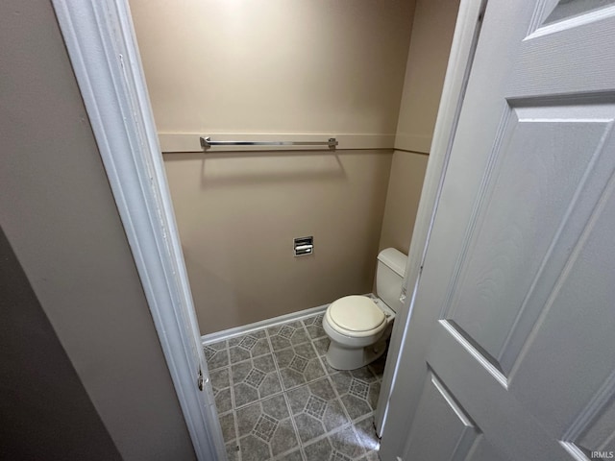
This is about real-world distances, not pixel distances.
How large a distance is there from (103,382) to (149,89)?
117cm

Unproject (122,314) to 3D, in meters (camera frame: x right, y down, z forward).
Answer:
(-0.36, 0.16, 0.46)

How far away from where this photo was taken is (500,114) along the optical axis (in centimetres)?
50

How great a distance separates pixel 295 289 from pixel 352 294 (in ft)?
1.75

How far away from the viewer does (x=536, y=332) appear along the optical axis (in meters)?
0.47

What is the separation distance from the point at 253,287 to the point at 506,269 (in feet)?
4.78

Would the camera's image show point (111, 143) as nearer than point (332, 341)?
Yes

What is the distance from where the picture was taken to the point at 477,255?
0.57 m

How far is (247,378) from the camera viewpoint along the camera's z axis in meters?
1.48

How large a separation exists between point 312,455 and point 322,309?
94 centimetres

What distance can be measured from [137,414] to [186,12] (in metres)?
1.45

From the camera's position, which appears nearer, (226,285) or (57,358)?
(57,358)

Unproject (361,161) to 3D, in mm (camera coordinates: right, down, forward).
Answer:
(357, -451, 1578)

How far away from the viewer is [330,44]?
1.27 meters

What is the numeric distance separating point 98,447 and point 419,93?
6.01 feet

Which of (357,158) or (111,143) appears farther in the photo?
(357,158)

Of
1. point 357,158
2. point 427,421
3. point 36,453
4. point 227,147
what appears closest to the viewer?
point 36,453

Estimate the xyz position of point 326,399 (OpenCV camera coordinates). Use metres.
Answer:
(0.11, 0.97, 1.38)

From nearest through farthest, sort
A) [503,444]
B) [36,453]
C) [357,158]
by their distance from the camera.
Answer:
[36,453]
[503,444]
[357,158]

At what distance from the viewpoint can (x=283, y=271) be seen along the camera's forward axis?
1.72 m

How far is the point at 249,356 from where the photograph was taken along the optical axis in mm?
1619

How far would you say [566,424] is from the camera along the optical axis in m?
0.43

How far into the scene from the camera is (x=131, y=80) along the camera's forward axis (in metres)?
0.38
